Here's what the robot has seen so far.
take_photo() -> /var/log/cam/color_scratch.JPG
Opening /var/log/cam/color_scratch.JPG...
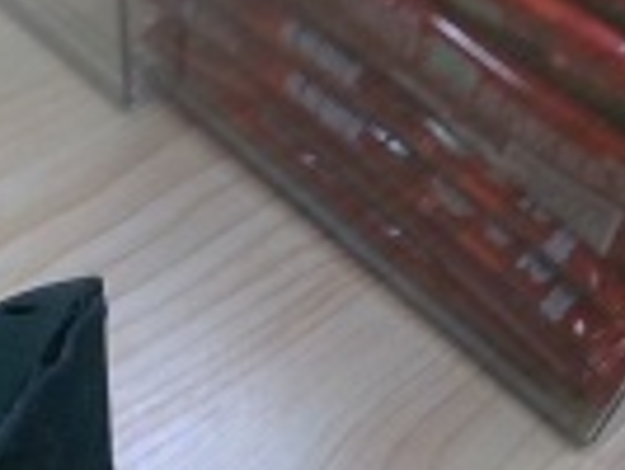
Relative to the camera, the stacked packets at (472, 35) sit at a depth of 18.8 cm.
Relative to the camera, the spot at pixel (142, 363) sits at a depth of 21.5 cm.
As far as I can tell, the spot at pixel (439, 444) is 20.9 cm from the camera.
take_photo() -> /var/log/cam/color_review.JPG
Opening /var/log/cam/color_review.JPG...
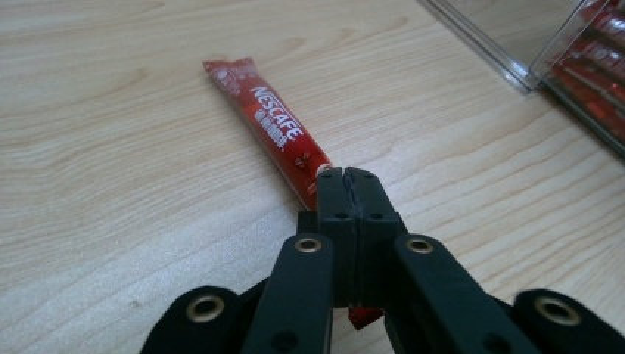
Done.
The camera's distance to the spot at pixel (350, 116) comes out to 16.2 cm.
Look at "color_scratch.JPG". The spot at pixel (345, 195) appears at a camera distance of 23.5 cm.
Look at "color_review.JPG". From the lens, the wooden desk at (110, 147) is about 13.4 cm away.
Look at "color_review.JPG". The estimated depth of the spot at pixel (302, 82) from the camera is 17.1 cm.
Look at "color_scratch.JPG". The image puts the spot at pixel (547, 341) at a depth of 20.6 cm.
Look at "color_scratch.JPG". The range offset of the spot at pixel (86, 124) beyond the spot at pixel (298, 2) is 5.1 cm.
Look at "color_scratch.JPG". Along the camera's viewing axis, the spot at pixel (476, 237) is 20.9 cm out.
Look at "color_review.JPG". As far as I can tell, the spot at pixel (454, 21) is 22.2 cm from the camera.
